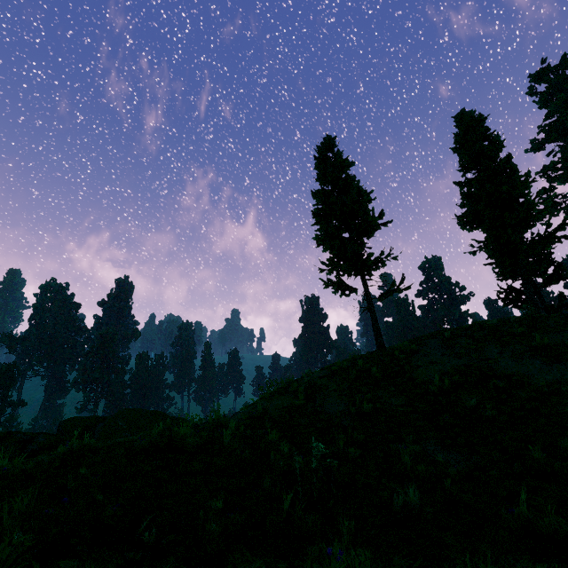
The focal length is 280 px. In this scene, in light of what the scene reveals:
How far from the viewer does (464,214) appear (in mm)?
19656

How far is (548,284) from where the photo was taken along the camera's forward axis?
2219 centimetres

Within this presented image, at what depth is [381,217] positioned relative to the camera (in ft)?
60.8

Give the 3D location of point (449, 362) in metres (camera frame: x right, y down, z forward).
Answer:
(6.05, 2.87, 10.38)

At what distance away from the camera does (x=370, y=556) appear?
7.10 ft

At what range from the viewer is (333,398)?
1005cm

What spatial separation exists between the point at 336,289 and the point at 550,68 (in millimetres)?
70303

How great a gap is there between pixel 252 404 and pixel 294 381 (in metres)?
2.28

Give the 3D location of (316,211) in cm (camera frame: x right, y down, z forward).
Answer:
(223, -498, 1955)

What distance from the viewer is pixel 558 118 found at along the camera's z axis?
50.1 m

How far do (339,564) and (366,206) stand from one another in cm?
1731

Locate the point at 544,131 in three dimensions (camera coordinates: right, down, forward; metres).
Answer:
(45.86, -26.80, 50.00)

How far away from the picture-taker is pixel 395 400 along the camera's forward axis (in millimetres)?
9039

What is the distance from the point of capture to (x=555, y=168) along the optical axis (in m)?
44.4

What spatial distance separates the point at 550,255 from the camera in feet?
75.4
